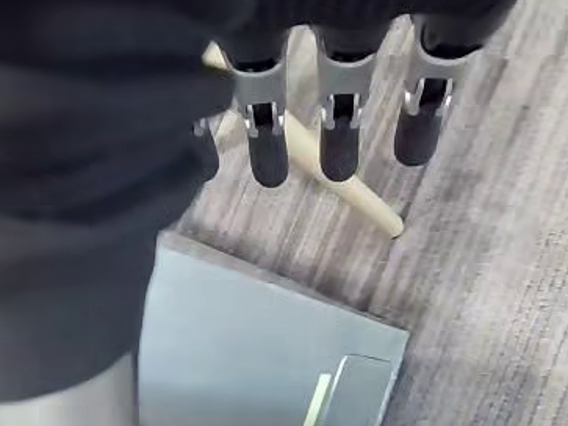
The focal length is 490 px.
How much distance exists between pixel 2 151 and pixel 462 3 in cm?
7.7

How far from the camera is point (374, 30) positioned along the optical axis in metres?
0.13

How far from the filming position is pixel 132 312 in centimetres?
6.9

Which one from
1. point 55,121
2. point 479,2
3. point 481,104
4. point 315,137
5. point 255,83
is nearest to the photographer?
point 55,121

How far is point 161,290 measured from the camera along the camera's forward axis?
21.9 centimetres

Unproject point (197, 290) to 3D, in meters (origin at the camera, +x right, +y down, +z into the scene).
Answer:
(-0.042, 0.037, 0.234)

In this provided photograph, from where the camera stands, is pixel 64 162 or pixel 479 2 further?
pixel 479 2

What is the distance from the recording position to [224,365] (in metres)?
0.26

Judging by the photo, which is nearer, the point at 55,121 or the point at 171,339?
the point at 55,121

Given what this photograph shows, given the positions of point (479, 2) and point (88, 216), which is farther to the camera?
point (479, 2)

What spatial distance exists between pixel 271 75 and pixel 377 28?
0.03 metres

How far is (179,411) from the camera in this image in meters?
0.24

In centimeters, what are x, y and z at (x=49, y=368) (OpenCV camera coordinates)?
(-3.1, 2.0, 6.2)

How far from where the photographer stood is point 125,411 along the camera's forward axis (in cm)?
7.5

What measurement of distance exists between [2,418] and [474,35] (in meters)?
0.12

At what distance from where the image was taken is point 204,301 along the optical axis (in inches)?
9.38

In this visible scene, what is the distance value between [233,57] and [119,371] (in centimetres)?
9.3

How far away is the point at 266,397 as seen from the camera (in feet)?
0.94

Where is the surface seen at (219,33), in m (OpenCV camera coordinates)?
(-0.008, -0.022, 0.062)

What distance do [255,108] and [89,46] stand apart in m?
0.11

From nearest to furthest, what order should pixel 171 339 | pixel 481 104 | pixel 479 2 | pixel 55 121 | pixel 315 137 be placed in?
pixel 55 121
pixel 479 2
pixel 171 339
pixel 315 137
pixel 481 104

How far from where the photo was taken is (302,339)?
302 millimetres
